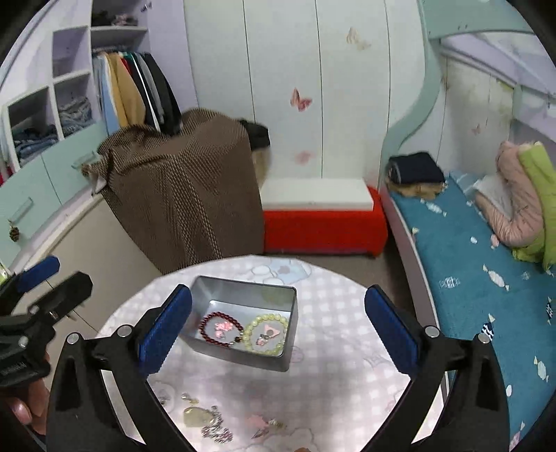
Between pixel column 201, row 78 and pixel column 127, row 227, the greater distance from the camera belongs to pixel column 201, row 78.
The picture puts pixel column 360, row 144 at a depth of 1.149m.
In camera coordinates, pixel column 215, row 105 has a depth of 1.111m.
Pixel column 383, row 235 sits 1.107m from the camera.
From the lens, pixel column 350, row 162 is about 1.236m away.
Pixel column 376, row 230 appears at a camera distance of 1.093m.
